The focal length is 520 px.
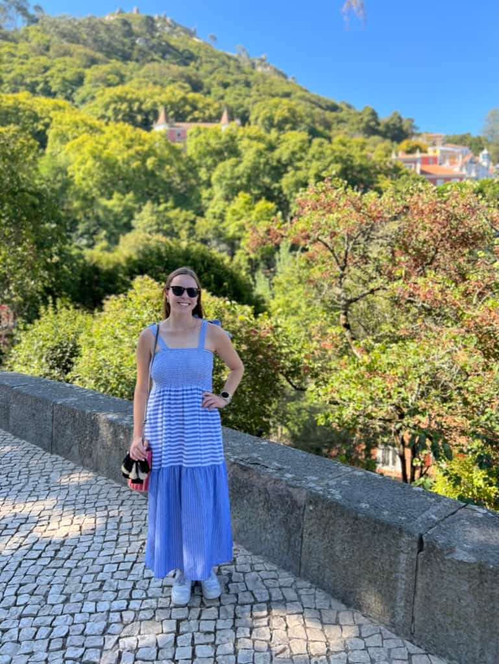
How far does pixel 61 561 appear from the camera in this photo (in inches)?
112

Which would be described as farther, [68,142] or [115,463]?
[68,142]

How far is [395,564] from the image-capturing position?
2258mm

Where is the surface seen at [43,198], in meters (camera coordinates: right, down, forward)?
(-5.52, -3.59, 13.91)

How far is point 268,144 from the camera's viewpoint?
6788 centimetres

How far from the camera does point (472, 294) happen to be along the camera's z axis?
26.2 ft

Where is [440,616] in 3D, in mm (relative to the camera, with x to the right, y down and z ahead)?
(779, 1158, 2115)

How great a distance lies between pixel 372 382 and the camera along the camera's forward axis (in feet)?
22.5

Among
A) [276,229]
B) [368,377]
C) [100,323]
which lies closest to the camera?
[368,377]

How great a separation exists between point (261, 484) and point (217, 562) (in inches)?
19.9

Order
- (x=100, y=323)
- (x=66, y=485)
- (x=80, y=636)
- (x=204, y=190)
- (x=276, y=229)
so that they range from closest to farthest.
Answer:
(x=80, y=636) → (x=66, y=485) → (x=100, y=323) → (x=276, y=229) → (x=204, y=190)

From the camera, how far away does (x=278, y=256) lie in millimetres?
38719

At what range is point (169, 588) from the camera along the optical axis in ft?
8.46

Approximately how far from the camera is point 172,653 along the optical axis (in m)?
2.12

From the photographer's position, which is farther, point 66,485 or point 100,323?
point 100,323

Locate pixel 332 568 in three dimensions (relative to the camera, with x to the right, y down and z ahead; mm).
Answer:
(401, 1142, 2510)

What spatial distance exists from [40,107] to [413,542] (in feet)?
280

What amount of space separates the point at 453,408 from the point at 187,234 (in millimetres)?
46870

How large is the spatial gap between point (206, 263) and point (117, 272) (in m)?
3.11

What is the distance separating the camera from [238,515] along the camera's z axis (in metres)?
3.02

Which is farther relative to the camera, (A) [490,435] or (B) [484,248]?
(B) [484,248]

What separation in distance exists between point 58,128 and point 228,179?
1009 inches

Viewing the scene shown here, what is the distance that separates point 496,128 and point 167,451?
11.2 metres
